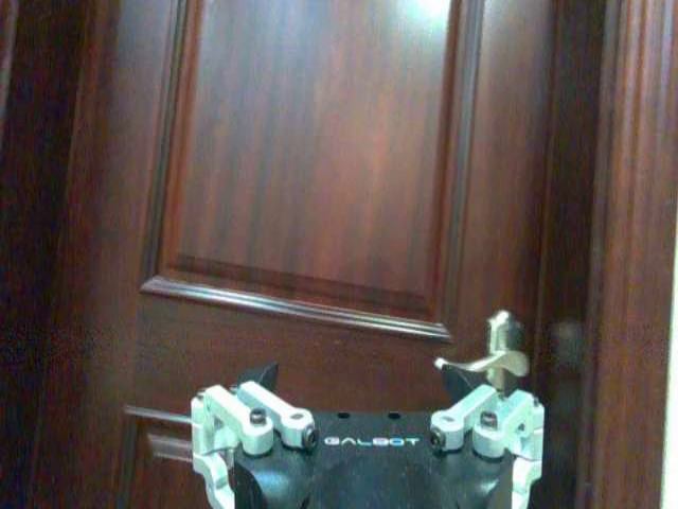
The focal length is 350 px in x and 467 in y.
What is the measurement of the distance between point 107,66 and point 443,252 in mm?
500

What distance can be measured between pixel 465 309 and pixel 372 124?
227 mm

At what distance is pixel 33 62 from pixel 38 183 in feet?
0.348

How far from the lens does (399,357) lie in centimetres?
46.0

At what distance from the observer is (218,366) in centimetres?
46.0

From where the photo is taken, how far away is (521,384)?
0.453 meters

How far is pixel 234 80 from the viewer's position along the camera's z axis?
480 mm

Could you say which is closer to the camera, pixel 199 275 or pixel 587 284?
pixel 587 284

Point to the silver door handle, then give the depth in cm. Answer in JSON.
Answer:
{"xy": [500, 355], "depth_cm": 41.6}

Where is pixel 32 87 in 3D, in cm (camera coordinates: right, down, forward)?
(-36.5, -15.3, 40.7)

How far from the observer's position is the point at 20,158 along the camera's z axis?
0.400 meters

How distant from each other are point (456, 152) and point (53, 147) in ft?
1.722

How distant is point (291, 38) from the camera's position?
483 millimetres

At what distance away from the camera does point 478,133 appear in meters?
0.477

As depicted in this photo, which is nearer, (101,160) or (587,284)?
(587,284)

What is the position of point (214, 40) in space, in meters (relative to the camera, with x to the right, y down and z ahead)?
(-0.179, -0.230, 0.482)

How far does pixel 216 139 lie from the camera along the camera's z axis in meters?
0.475
